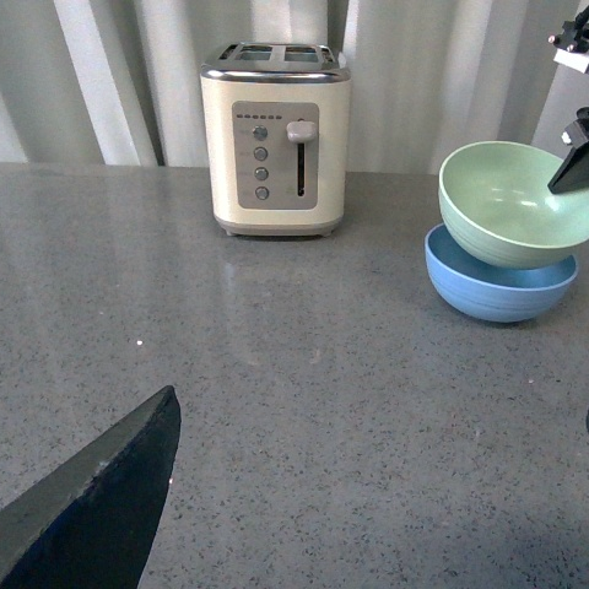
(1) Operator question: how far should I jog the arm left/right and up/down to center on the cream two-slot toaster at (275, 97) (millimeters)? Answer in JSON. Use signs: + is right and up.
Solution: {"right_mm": -63, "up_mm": 5}
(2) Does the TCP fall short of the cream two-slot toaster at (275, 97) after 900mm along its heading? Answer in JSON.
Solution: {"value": false}
